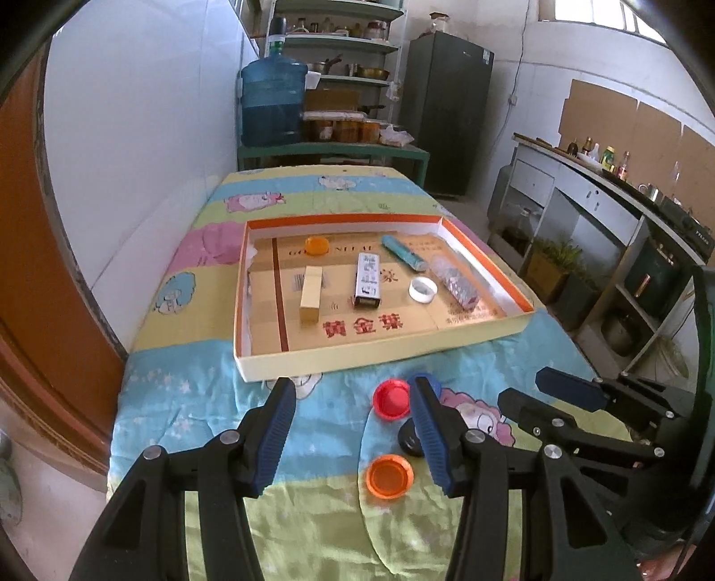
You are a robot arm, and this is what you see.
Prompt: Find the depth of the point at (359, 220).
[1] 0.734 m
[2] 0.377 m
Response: [2]

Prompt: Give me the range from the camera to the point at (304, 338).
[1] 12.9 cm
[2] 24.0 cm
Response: [2]

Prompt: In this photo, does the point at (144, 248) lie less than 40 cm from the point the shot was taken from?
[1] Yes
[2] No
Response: [1]

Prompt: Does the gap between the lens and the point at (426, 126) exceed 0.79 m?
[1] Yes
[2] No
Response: [1]

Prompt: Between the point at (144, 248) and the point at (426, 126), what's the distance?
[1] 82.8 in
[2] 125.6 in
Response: [1]

